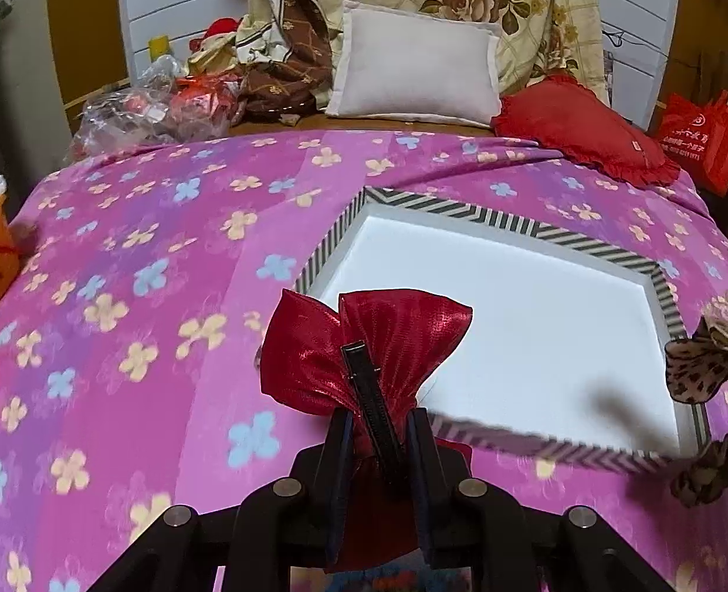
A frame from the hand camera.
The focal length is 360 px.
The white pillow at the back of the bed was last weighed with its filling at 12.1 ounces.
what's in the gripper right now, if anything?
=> It's holding a shiny red bow with a black clip down its middle.
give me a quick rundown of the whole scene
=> A gripper holds a shiny red bow over a bed with a pink and purple flowered cover, next to a white tray with a striped rim. At the back are a white pillow, a red ruffled cushion, some patterned fabric and plastic bags. Part of a leopard-spotted fabric item shows at the right edge.
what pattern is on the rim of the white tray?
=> The rim has dark and light diagonal stripes.
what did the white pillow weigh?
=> 12.1 ounces
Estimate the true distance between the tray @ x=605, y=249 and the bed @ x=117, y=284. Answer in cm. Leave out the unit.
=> 49.1
